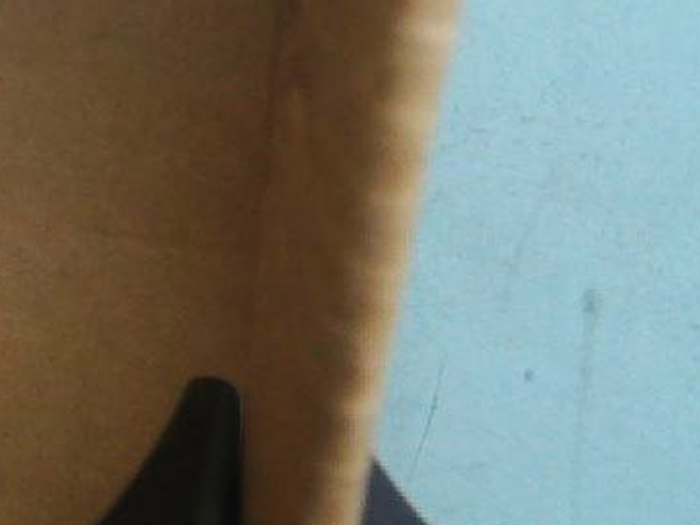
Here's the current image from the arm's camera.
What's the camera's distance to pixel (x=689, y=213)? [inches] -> Approximately 15.2 in.
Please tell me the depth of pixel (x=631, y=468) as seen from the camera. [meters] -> Approximately 0.361 m.
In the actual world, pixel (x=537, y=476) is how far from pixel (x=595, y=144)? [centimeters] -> Approximately 13.0 cm.
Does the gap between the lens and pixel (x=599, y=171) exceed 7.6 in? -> Yes.
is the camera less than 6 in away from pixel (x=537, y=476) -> No.
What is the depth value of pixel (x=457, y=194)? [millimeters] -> Approximately 374 mm.
